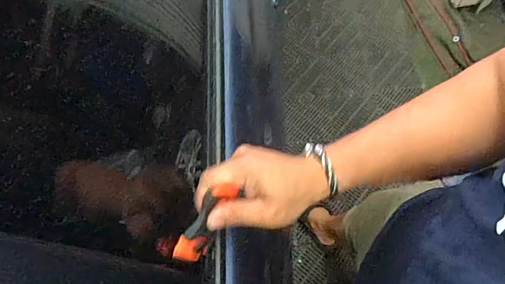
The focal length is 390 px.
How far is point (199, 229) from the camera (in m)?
0.382
